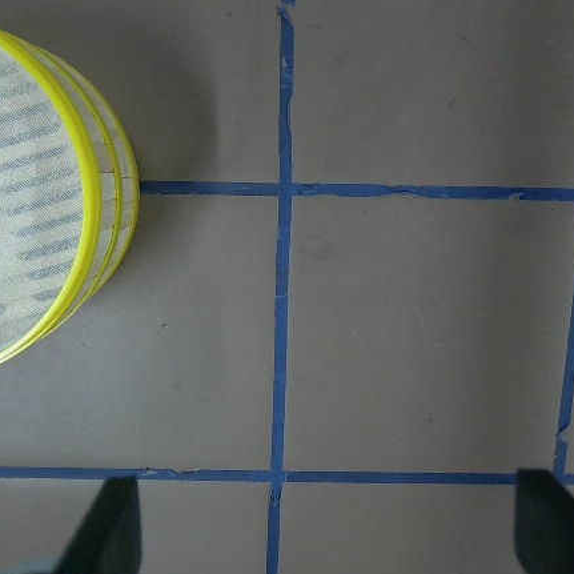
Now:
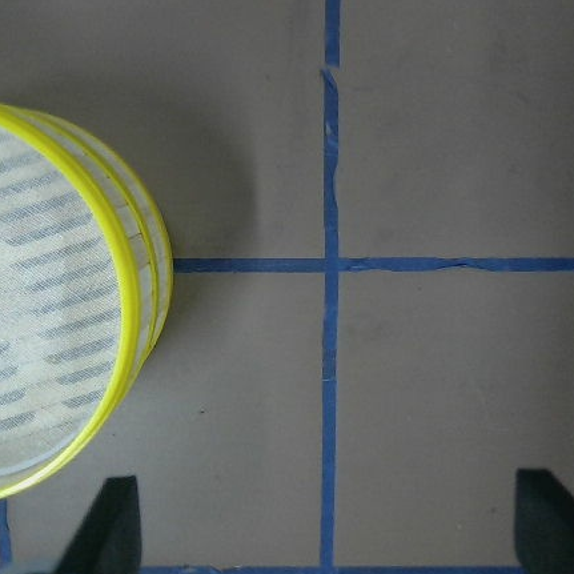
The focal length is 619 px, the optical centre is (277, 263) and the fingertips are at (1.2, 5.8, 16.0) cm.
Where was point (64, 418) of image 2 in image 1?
[33, 310]
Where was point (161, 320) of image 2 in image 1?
[127, 235]
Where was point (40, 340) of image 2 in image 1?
[12, 238]
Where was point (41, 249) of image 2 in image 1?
[15, 154]
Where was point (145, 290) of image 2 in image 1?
[106, 193]
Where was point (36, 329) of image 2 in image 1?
[9, 228]
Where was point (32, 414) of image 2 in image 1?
[4, 306]
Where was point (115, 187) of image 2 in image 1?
[83, 101]
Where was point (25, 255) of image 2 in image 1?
[0, 159]
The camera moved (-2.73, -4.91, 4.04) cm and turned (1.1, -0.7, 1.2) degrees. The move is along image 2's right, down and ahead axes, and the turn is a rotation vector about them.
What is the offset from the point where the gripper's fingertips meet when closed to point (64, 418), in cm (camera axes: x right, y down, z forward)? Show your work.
Same point in image 1: (33, 310)
Lens distortion: small
With the camera's turn undone = (33, 310) rotated by (-1.1, 0.7, -1.2) degrees = (42, 327)
Parallax in y = 327 - 418 = -91 px
Pixels from centre = 327 - 263 = 64 px
Depth = (focal length * move down - pixels from centre * move ahead) / parallax = (619 * (-4.91) - 64 * 4.04) / (-91) = (-3039.29 - 258.56) / (-91) = -3297.85 / (-91) = 36.2 cm
Right of the camera = (x - centre x) * depth / focal length = (64 - 277) * 36.2 / 619 = -12.5 cm
Down from the camera = (y - centre y) * depth / focal length = (418 - 263) * 36.2 / 619 = 9.1 cm
Offset = (right, down, depth) - fingertips = (-12.5, 9.1, 36.2) - (1.2, 5.8, 16.0) = (-13.7, 3.3, 20.2) cm
Between the fingers? no
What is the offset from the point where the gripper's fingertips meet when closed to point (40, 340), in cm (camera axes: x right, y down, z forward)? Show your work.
Same point in image 1: (12, 238)
Lens distortion: small
With the camera's turn undone = (12, 238) rotated by (-1.1, 0.7, -1.2) degrees = (21, 255)
Parallax in y = 255 - 340 = -85 px
Pixels from centre = 255 - 263 = -8 px
Depth = (focal length * move down - pixels from centre * move ahead) / parallax = (619 * (-4.91) - (-8) * 4.04) / (-85) = (-3039.29 - (-32.32)) / (-85) = -3006.97 / (-85) = 35.4 cm
Right of the camera = (x - centre x) * depth / focal length = (40 - 277) * 35.4 / 619 = -13.6 cm
Down from the camera = (y - centre y) * depth / focal length = (340 - 263) * 35.4 / 619 = 4.4 cm
Offset = (right, down, depth) - fingertips = (-13.6, 4.4, 35.4) - (1.2, 5.8, 16.0) = (-14.8, -1.4, 19.4) cm
Between the fingers? no
